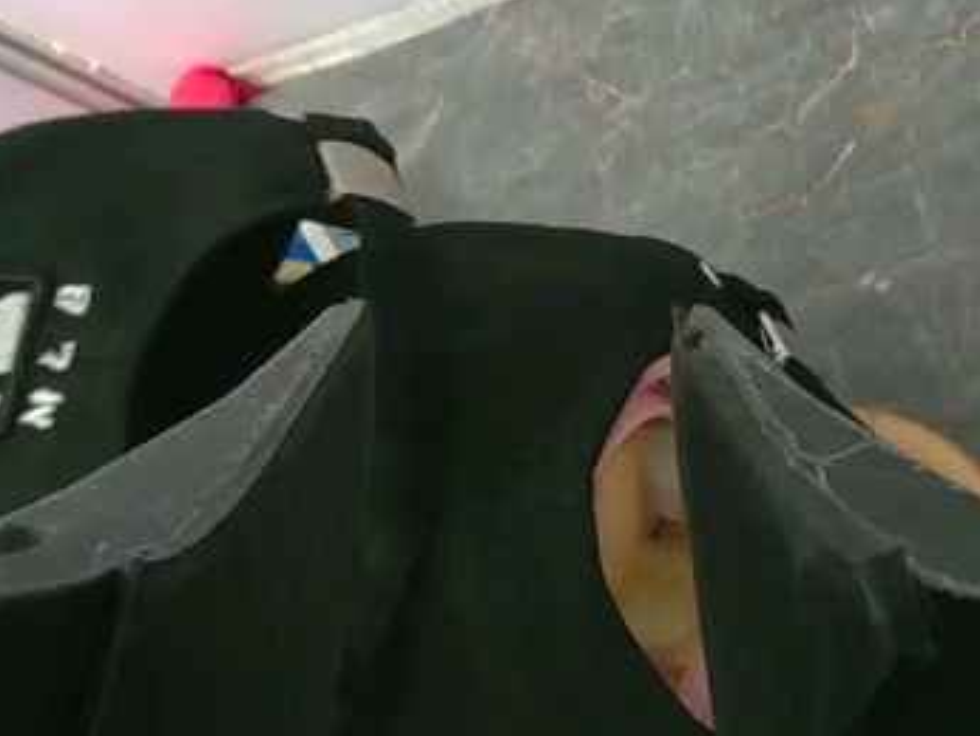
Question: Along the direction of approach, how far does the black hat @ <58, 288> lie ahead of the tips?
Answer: Approx. 4.4 centimeters.

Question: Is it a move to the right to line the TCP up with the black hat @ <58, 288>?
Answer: No

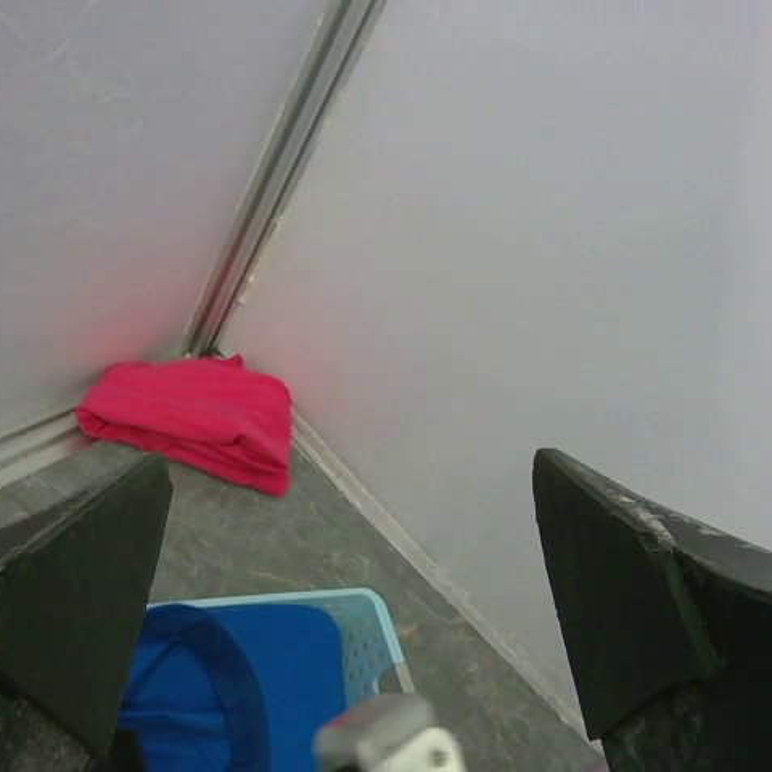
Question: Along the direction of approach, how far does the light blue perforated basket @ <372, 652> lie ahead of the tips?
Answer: Approx. 7.7 centimeters.

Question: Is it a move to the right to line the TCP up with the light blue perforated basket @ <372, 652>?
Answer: Yes

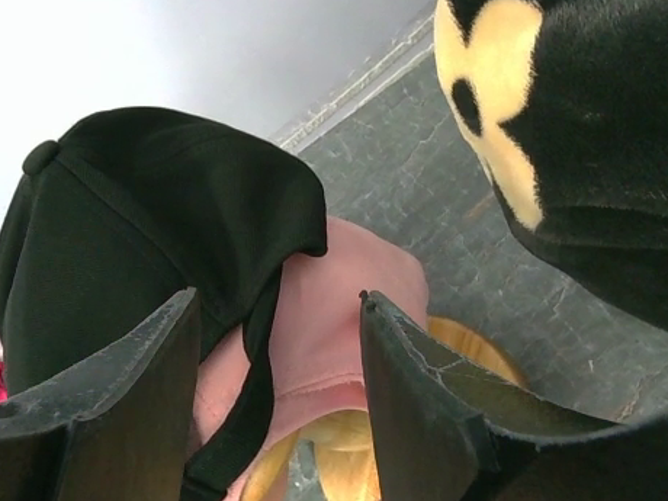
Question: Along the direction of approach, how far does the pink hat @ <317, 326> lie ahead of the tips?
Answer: Approx. 2.3 centimeters.

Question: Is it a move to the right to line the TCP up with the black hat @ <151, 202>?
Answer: No

